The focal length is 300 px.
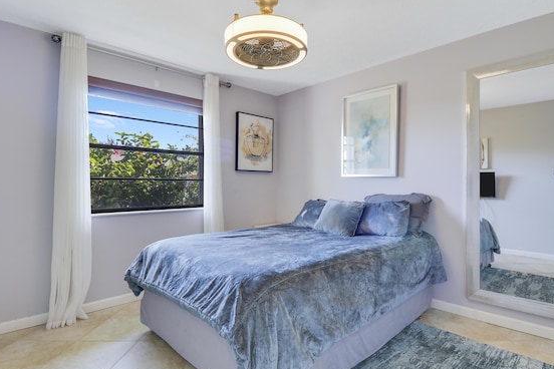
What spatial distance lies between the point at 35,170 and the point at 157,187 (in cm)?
106

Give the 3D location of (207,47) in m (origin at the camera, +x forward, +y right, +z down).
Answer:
(2.94, -0.66, -1.31)

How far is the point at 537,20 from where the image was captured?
2281 mm

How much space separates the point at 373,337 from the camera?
203 centimetres

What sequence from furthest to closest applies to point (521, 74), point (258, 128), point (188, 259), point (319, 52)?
point (258, 128), point (319, 52), point (521, 74), point (188, 259)

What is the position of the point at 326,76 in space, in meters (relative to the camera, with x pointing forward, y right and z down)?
(3.68, 0.61, -1.31)

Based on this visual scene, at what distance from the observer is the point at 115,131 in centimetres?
318

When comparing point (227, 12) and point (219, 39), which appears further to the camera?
point (219, 39)

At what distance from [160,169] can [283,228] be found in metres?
1.53

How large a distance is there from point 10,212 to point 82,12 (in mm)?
1691

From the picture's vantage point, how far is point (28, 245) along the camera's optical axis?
104 inches

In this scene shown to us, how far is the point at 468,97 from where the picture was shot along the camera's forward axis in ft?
8.56

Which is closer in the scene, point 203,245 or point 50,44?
point 203,245

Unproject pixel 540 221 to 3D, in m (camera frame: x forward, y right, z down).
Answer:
(2.29, 2.09, 0.29)

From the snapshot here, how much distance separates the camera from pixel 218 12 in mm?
2337

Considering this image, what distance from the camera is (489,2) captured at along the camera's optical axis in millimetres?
2112

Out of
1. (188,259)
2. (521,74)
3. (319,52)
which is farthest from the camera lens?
(319,52)

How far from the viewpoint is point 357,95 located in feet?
11.3

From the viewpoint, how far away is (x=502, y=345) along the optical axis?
212 cm

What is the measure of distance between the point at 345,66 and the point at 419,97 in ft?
2.90

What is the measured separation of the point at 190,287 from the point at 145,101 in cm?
227

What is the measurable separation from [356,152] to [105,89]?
2681 millimetres

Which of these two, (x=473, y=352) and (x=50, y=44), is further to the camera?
(x=50, y=44)
